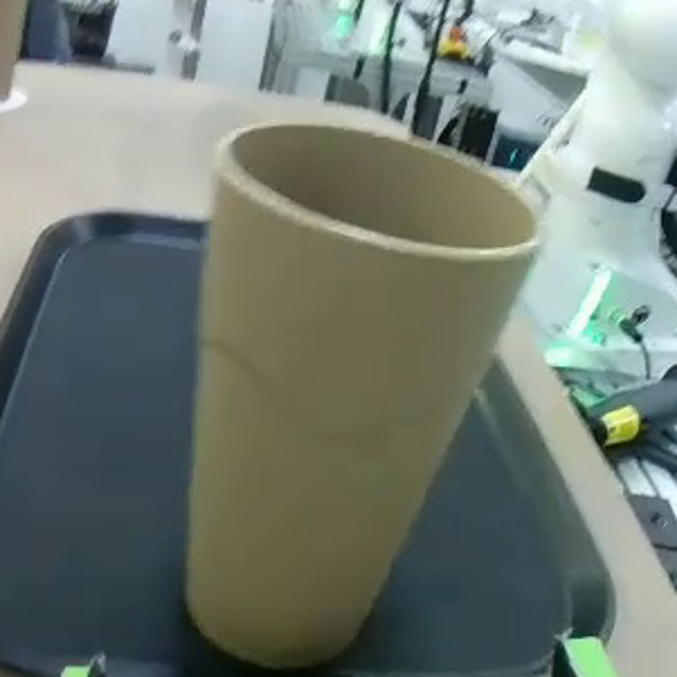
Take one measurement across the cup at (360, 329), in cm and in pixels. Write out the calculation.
Real size: about 16.7 cm
Opposite edges: (318, 664), (385, 133)
Size in the image = sqrt((385 - 318)^2 + (664 - 133)^2) = 535 px
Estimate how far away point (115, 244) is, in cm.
49.2
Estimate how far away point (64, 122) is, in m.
0.706
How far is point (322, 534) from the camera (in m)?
0.212
